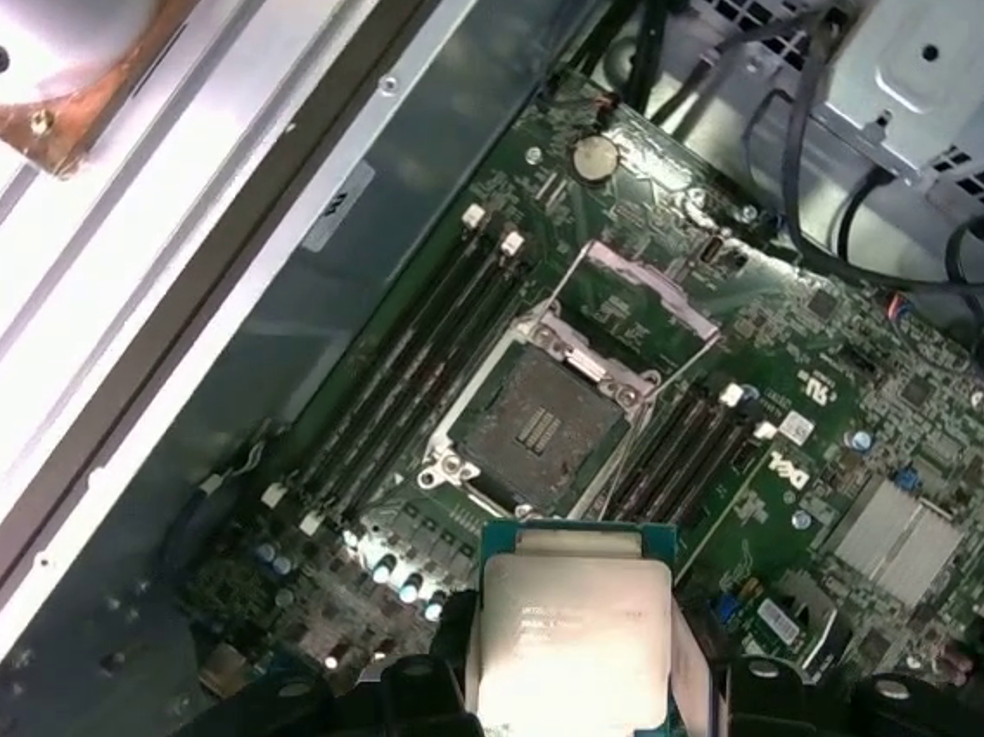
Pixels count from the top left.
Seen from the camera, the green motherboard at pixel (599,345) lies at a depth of 311mm.
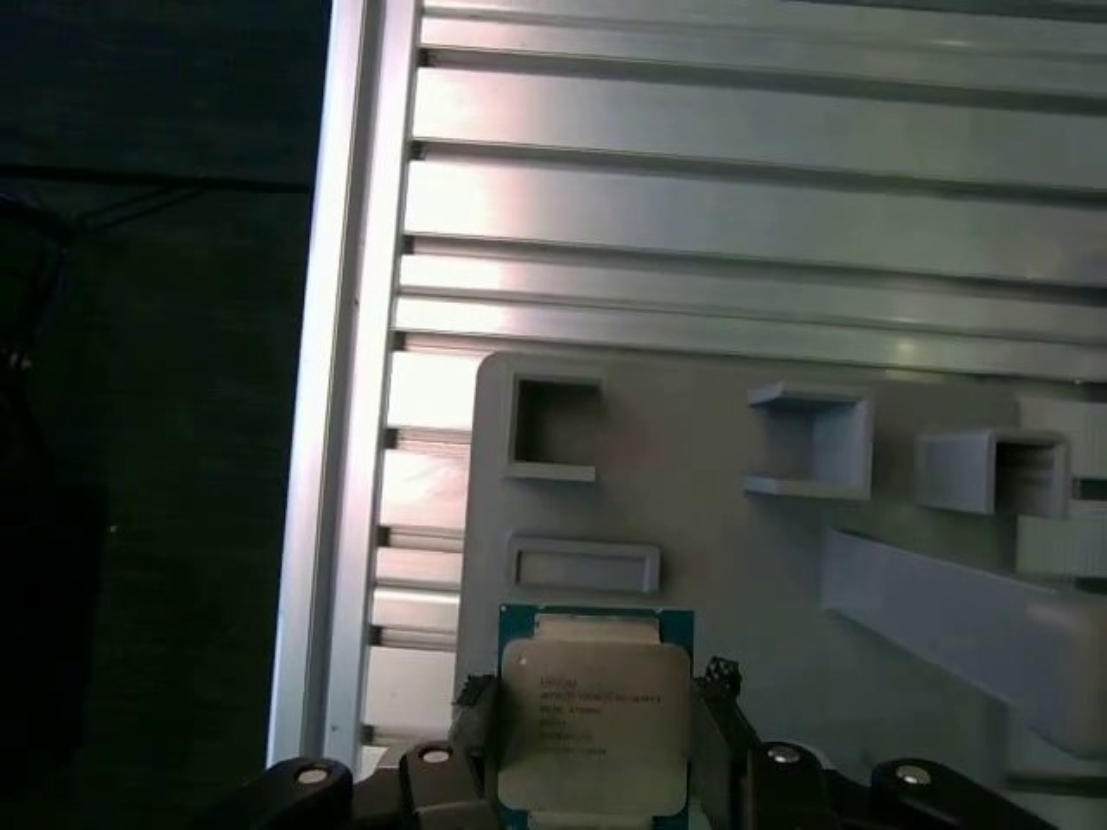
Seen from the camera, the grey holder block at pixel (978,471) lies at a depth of 234mm.
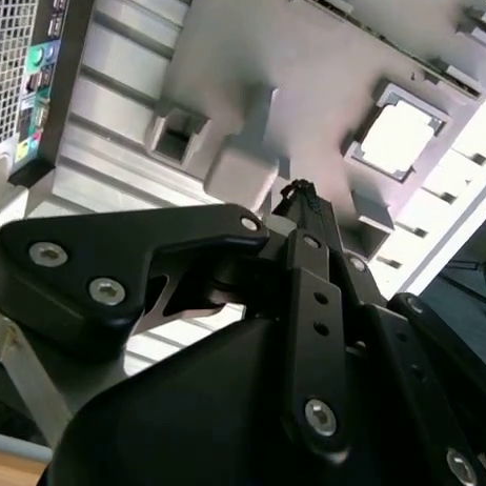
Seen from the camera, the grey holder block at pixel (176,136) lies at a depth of 311mm.
